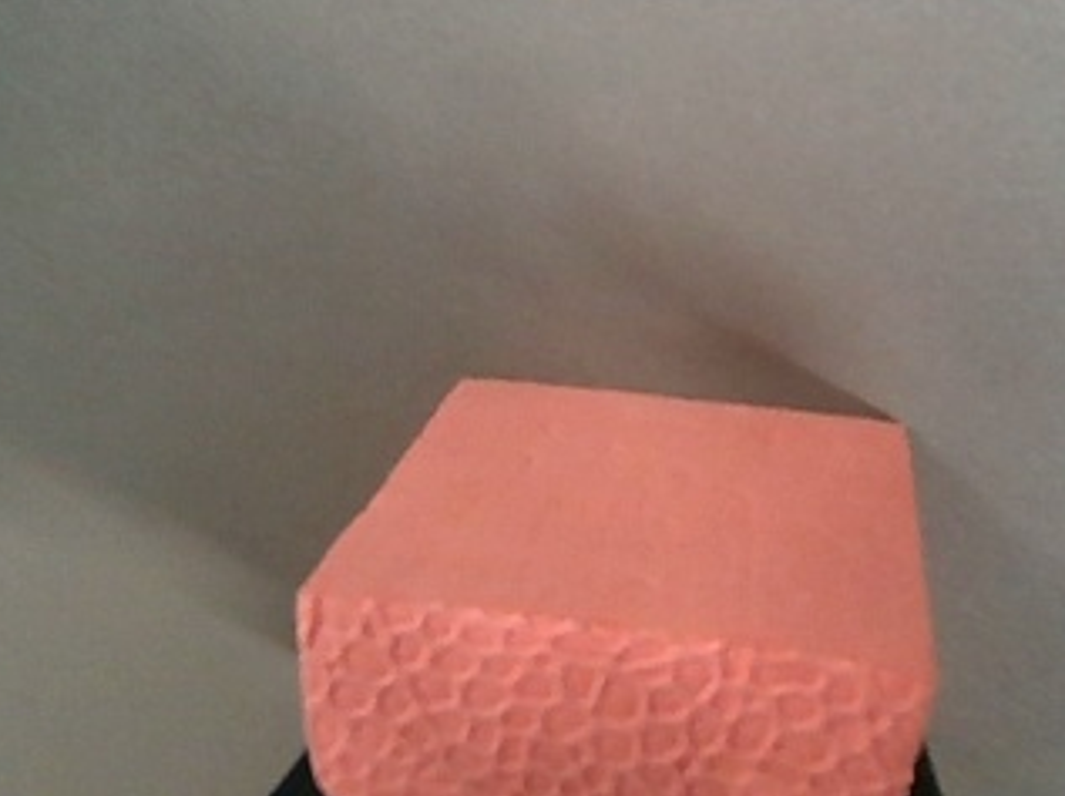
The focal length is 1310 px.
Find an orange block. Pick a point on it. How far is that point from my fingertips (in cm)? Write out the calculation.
Where the fingertips would meet: pixel (627, 791), depth: about 16.4 cm
Orange block: pixel (619, 673), depth: about 11.6 cm
Ahead = object depth - fingertip depth = 11.6 - 16.4 = -4.8 cm
Right of the fingertips: about 0.2 cm
Down from the fingertips: about -2.9 cm
Distance = sqrt(ahead^2 + right^2 + down^2) = sqrt((-4.8)^2 + 0.2^2 + (-2.9)^2) = 5.6 cm
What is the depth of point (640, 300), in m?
0.17
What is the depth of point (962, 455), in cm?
17.4
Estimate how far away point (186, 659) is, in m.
0.20
